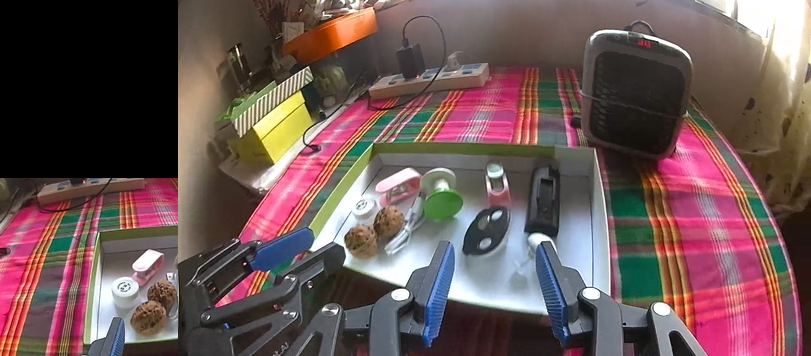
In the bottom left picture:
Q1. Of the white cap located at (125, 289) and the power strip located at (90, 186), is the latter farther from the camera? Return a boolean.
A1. true

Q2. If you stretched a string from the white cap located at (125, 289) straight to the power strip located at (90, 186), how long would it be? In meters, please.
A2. Around 0.312 meters, point to point.

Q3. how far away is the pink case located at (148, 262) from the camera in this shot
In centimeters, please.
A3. It's 19.7 centimeters away.

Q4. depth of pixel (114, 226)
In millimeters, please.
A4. That's 307 millimeters.

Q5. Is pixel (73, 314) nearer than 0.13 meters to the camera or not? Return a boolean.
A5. false

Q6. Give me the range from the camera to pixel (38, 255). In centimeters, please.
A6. Looks like 29.9 centimeters.

